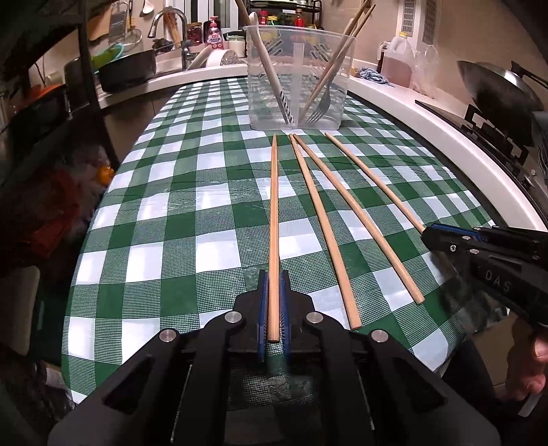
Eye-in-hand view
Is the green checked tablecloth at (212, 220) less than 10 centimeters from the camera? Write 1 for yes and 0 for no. 0
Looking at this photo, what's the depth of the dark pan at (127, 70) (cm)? roughly 40.5 centimeters
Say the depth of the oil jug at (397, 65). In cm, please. roughly 54.8 centimeters
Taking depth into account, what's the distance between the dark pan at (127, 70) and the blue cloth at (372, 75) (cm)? roughly 77.3 centimeters
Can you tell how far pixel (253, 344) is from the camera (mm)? roughly 68 millimeters
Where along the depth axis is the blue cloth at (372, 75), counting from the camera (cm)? roughly 48.8 centimeters
